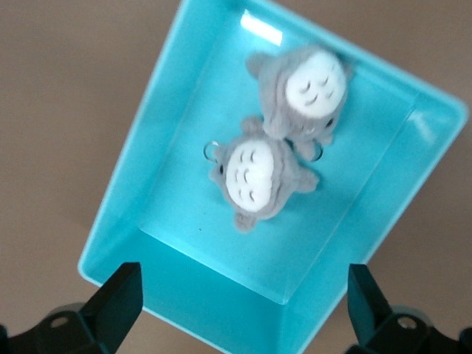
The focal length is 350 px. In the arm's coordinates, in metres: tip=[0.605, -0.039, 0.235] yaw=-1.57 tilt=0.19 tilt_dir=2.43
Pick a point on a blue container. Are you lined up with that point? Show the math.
Blue container: at (257, 292)
Going straight down, the gripper lands at: (279, 172)
Gap right in the image ~ -0.035 m
Gap up in the image ~ -0.180 m
Image right, in the arm's axes = (cos(yaw), sin(yaw)) = (cos(-1.57), sin(-1.57)) = (0.001, -1.000)
Image up, in the arm's axes = (-sin(yaw), cos(yaw)) = (1.000, 0.001)
Move = gap right * image right + gap up * image up = -0.035 * (0.001, -1.000) + (-0.180) * (1.000, 0.001) = (-0.180, 0.035) m
New position = tip + move = (0.605, -0.039) + (-0.180, 0.035) = (0.425, -0.004) m
Distance to move = sqrt((-0.180)**2 + 0.035**2) = 0.183 m
Lined up (within 0.02 m)? 0.183 >= 0.02, so no
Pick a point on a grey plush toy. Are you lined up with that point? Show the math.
Grey plush toy: at (257, 174)
Going straight down, the gripper lands at: (279, 172)
Gap right in the image ~ -0.020 m
Gap up in the image ~ 0.000 m
Image right, in the arm's axes = (cos(yaw), sin(yaw)) = (cos(-1.57), sin(-1.57)) = (0.001, -1.000)
Image up, in the arm's axes = (-sin(yaw), cos(yaw)) = (1.000, 0.001)
Move = gap right * image right + gap up * image up = -0.020 * (0.001, -1.000) + 0.000 * (1.000, 0.001) = (0.000, 0.020) m
New position = tip + move = (0.605, -0.039) + (0.000, 0.020) = (0.605, -0.019) m
Distance to move = sqrt(0.000**2 + 0.020**2) = 0.02000 m
Lined up (within 0.02 m)? 0.02000 >= 0.02, so no
